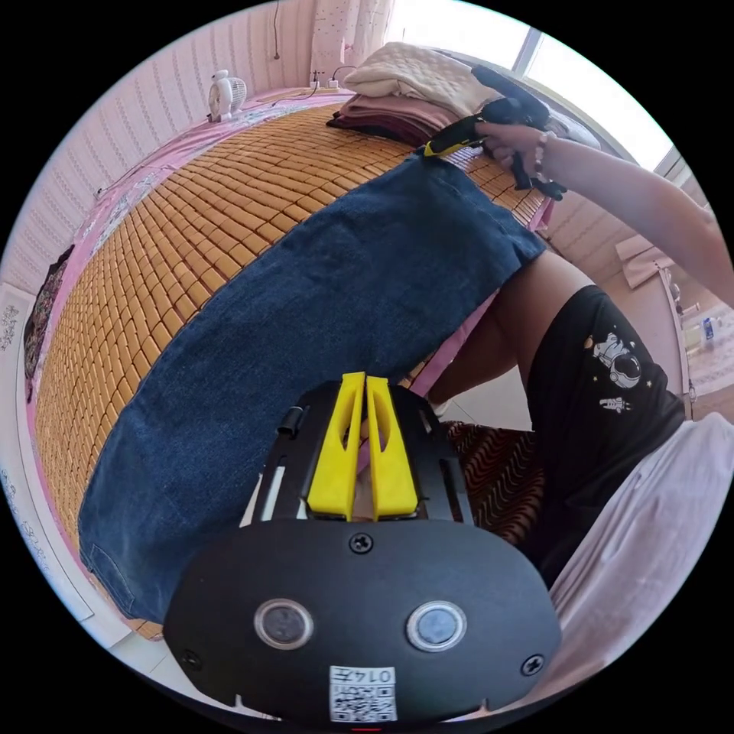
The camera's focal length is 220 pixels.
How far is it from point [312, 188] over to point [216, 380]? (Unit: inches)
11.3 in

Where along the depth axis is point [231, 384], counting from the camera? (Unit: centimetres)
15.9 cm

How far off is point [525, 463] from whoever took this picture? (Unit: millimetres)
238 mm

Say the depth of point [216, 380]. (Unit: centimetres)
15.8 cm

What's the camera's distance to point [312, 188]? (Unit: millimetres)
235 mm

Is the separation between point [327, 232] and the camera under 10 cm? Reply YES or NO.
NO

